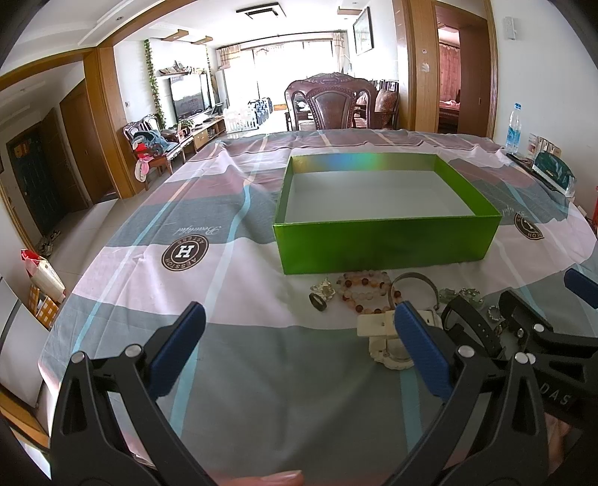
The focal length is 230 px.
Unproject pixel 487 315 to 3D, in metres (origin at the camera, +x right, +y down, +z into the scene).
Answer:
(0.209, 0.087, 0.180)

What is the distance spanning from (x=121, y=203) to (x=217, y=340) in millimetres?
3343

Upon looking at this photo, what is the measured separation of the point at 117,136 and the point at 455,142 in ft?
11.317

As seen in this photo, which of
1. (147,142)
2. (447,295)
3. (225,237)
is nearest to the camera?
(447,295)

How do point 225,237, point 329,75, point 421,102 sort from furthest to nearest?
point 421,102, point 329,75, point 225,237

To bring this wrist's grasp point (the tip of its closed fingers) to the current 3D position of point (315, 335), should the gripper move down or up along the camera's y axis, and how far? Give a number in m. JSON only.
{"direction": "down", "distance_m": 0.059}

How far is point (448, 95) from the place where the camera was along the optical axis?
13.745ft

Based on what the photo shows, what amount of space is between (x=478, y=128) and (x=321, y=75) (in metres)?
2.663

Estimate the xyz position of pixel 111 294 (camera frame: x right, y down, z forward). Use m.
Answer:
(-0.289, 0.088, 0.257)

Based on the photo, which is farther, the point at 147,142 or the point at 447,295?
the point at 147,142

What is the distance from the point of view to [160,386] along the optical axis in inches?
2.22

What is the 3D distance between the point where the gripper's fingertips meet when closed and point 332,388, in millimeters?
101

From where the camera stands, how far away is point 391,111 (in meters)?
2.233

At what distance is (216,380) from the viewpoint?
0.562 ft

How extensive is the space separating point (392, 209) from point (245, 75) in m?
5.925

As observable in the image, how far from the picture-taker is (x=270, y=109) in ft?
16.027

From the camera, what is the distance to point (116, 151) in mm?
2171

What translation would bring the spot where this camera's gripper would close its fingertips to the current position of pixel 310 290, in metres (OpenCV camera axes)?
(0.012, 0.023, 0.118)

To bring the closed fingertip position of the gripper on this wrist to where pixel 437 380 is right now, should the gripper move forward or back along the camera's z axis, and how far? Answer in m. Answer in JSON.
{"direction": "back", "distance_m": 0.072}

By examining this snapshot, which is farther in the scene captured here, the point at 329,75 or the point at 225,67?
the point at 225,67

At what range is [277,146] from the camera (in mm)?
671

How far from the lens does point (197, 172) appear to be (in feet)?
1.955

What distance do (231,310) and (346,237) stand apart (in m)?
0.146

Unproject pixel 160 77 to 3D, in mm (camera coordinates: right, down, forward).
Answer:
(-2370, -2711, 2661)

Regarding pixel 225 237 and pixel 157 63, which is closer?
pixel 225 237

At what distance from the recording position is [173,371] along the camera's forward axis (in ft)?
0.222

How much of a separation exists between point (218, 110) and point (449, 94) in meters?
5.892
